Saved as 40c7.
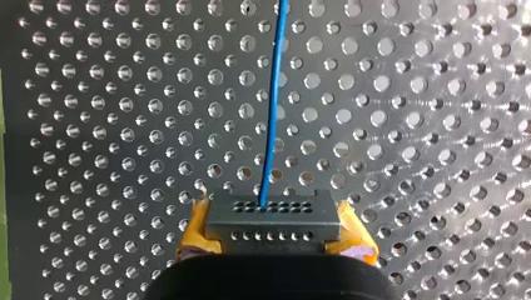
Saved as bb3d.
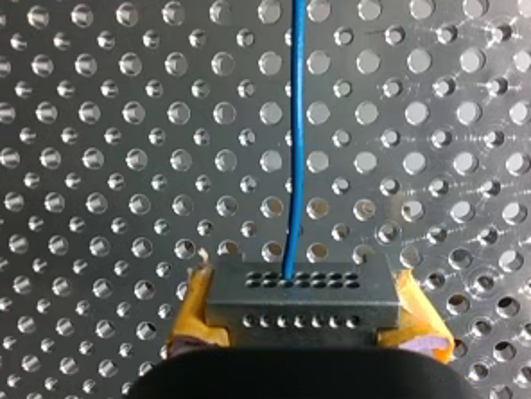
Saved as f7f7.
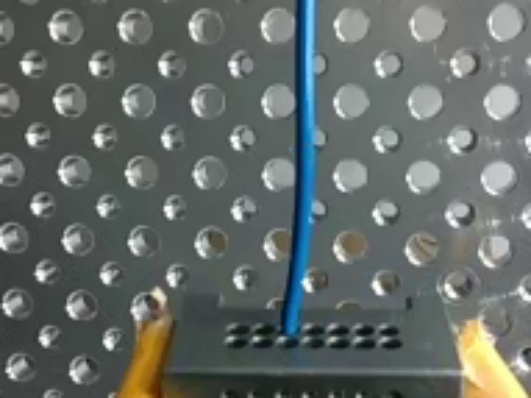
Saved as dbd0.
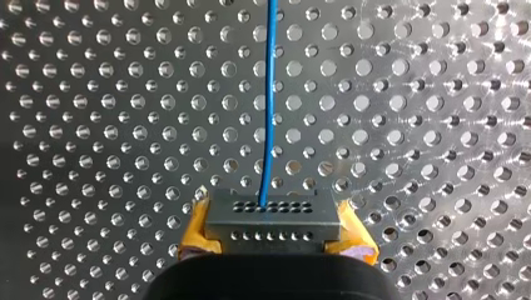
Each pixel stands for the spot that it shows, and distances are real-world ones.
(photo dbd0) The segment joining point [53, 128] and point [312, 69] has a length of 17.7 cm.
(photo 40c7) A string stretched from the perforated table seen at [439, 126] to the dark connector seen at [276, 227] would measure 14.6 cm.
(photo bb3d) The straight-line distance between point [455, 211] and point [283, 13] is 10.7 cm.
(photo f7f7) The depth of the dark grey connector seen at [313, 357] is 11.8 cm.
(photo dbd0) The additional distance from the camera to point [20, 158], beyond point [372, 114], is 4.0 cm.
